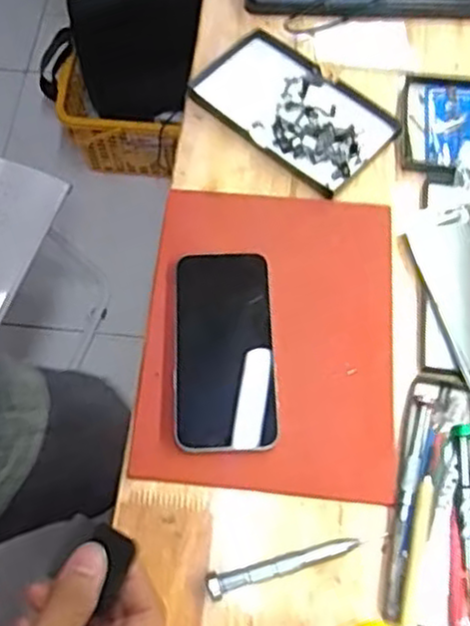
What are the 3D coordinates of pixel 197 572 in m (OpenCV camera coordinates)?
(-0.027, 0.180, 0.519)

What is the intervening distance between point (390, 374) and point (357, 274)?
0.285ft

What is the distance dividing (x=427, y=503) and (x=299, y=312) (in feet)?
0.558

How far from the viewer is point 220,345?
0.580 m

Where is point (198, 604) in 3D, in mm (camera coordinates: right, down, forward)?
(-26, 199, 513)

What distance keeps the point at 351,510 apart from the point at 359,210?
24.9cm

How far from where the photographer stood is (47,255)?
140.8cm

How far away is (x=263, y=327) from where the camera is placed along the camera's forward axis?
1.918 feet

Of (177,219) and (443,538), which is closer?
(443,538)

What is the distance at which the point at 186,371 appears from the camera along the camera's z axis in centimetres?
57.3

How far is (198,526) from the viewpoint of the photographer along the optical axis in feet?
1.760

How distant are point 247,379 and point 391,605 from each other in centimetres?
18.4

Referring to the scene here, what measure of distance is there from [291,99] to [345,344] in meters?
0.243

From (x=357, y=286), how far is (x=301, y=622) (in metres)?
0.255

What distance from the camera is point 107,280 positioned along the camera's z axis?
4.610ft

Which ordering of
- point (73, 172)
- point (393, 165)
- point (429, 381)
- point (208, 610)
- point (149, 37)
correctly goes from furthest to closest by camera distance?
point (73, 172) > point (149, 37) > point (393, 165) > point (429, 381) > point (208, 610)

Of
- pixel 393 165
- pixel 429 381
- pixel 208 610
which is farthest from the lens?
pixel 393 165

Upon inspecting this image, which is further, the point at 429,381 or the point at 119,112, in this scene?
the point at 119,112

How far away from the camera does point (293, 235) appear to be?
615 millimetres

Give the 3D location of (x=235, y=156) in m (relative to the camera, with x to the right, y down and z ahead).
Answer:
(0.001, -0.144, 0.657)

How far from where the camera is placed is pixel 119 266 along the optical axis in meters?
1.415

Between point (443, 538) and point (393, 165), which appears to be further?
point (393, 165)

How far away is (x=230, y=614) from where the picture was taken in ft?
1.703
